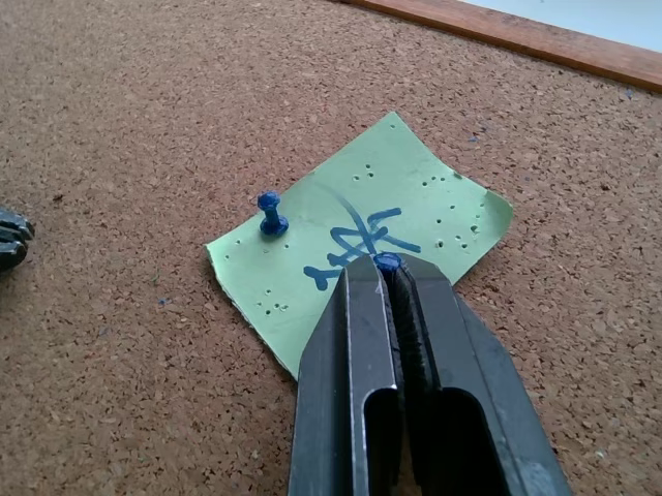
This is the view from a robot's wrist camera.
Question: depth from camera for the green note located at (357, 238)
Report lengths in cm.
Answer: 11.3cm.

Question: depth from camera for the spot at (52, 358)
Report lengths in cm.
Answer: 10.2cm.

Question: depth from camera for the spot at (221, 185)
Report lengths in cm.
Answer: 12.7cm.

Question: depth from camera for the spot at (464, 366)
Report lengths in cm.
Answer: 5.9cm.

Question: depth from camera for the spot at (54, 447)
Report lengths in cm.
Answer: 9.0cm.

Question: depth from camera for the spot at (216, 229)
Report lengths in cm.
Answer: 11.9cm.

